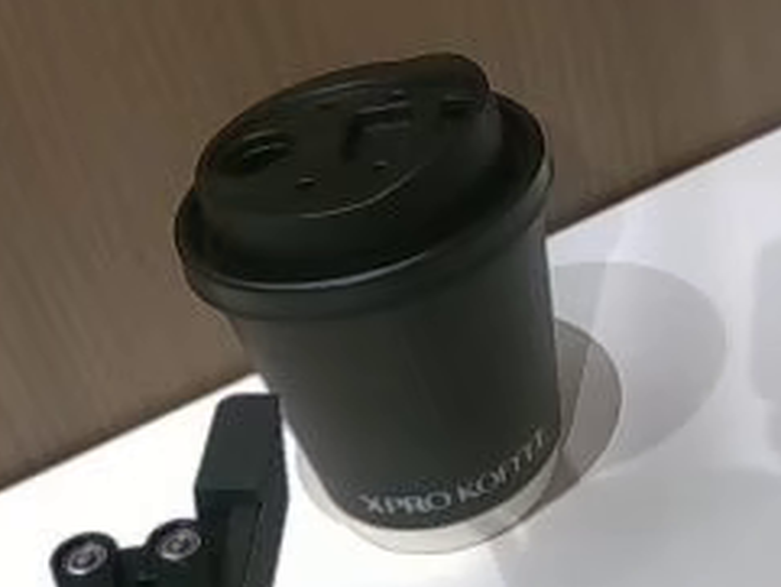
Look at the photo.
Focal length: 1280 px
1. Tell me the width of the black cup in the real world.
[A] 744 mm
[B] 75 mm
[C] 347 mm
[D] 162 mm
B
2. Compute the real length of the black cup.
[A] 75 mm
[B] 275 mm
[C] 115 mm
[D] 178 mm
C
